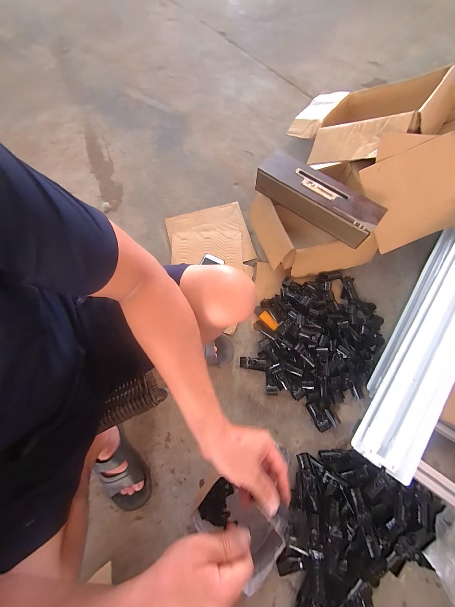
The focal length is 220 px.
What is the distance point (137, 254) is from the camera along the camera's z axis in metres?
0.288

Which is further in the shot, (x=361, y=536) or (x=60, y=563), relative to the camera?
(x=361, y=536)

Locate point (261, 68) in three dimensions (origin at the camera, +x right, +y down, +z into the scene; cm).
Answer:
(18.3, -126.3, 119.7)

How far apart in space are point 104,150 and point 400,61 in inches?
63.62

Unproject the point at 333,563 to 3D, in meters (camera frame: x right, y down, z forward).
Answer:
(0.244, 0.598, 0.513)

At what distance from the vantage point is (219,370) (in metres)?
0.701

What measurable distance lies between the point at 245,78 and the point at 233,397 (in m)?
1.510

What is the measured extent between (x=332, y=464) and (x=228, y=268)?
62.5 centimetres

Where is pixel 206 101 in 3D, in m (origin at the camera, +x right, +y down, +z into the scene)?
(-0.104, -0.989, 1.092)

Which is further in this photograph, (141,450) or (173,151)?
(173,151)

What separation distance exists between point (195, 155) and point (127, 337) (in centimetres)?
91.8

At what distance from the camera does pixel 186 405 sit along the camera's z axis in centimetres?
30.6

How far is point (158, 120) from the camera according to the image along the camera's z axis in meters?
1.087

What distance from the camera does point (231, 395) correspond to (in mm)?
665

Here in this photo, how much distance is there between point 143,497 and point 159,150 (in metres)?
1.286

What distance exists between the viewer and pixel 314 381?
65.7 cm

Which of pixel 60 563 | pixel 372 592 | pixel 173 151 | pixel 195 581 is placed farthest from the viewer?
pixel 173 151

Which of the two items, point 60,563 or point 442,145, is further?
point 442,145

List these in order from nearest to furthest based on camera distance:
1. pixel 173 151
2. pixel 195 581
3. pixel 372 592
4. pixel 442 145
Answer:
pixel 195 581 < pixel 372 592 < pixel 442 145 < pixel 173 151

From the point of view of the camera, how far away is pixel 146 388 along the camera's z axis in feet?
1.681

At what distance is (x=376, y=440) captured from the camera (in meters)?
0.482

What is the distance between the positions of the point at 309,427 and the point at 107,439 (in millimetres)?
562

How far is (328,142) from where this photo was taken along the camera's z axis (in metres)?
0.842
